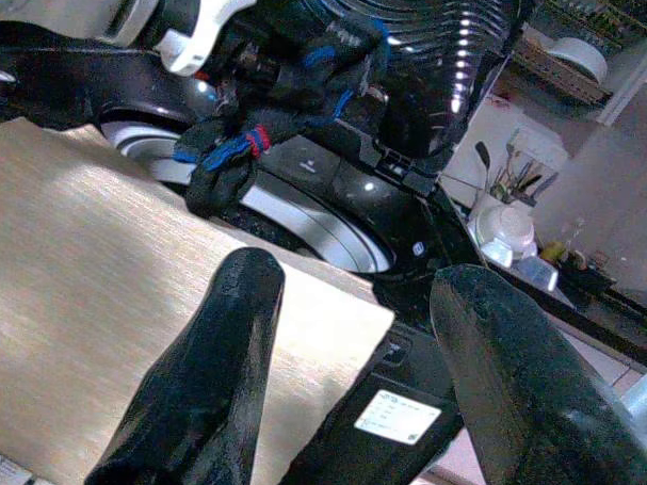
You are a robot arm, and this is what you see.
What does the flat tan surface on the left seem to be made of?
It looks like it is made of wood or a wood-like board.

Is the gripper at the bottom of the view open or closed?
The gripper is open, with a clear gap between its two dark fingers.

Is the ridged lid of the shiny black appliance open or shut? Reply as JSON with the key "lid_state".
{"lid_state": "open"}

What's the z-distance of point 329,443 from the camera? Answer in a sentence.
The z-distance from the camera to point 329,443 is 35.6 centimetres.

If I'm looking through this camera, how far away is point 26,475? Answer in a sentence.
The distance between the lens and point 26,475 is 37.0 centimetres.

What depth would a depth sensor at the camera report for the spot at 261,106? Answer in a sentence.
The depth of the spot at 261,106 is 29.0 centimetres.

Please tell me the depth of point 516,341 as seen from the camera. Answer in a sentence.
The camera's distance to point 516,341 comes out to 6.9 centimetres.

